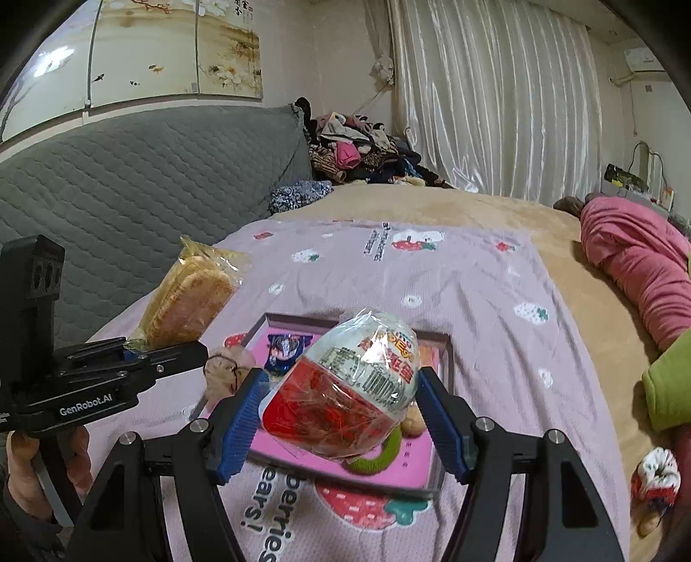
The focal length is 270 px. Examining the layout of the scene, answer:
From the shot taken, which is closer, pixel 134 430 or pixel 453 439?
pixel 453 439

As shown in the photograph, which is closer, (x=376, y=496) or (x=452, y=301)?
(x=376, y=496)

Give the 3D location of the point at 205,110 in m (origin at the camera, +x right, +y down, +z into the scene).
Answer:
(-0.612, -0.857, 0.831)

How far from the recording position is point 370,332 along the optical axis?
0.105 m

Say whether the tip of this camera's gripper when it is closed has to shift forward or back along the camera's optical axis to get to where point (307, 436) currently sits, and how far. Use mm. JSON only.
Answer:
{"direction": "back", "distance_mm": 39}

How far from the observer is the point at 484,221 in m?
0.855

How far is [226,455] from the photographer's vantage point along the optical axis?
64mm

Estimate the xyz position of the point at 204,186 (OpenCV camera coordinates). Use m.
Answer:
(-0.519, -0.433, 0.826)

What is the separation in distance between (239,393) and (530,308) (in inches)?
20.03

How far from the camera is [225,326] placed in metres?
0.461

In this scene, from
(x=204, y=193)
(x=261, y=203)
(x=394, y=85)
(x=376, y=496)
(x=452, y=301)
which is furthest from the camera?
(x=394, y=85)

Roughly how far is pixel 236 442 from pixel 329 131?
2002mm

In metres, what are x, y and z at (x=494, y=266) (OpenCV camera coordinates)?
(0.353, -0.084, 0.542)

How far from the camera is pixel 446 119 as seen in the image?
1.764 meters

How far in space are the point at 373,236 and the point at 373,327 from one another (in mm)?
664

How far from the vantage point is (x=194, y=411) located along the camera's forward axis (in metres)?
0.282

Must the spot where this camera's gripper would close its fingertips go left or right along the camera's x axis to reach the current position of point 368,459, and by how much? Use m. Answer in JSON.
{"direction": "right", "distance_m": 0.025}

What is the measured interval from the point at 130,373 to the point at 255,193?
115.9cm

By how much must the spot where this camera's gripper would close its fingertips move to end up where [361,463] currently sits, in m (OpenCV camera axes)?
(0.018, 0.126, 0.103)

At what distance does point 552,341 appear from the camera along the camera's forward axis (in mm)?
341

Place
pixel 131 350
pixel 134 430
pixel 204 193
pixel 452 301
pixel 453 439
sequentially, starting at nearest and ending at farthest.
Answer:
pixel 453 439
pixel 131 350
pixel 134 430
pixel 452 301
pixel 204 193

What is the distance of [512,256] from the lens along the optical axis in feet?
1.903

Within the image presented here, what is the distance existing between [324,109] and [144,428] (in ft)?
9.100

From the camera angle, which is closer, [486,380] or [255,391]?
[255,391]

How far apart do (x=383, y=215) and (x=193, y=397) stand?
2.795 feet

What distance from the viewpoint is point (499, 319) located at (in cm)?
40.0

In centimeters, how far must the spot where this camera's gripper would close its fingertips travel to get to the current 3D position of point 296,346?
25.7
